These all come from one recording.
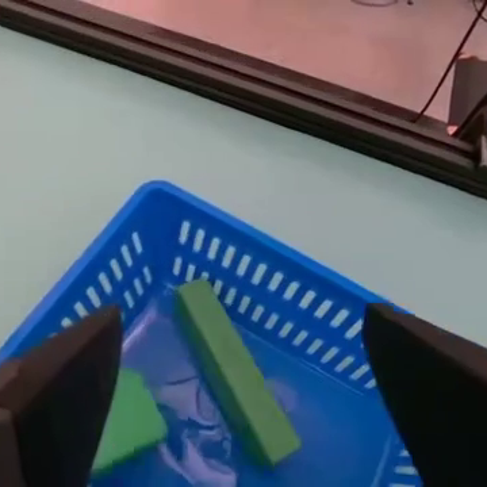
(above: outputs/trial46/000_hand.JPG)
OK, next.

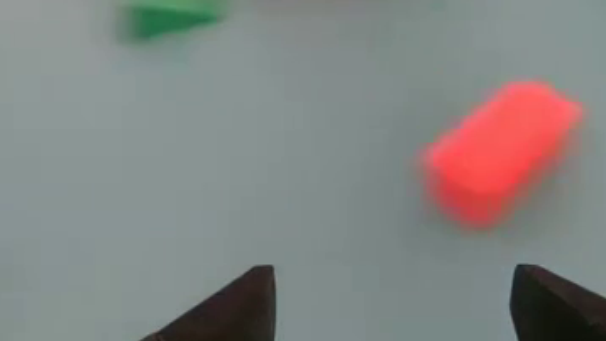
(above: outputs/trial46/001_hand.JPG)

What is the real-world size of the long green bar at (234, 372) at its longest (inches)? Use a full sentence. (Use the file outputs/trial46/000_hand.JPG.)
From one end to the other, the long green bar at (234, 372) is roughly 2.9 inches.
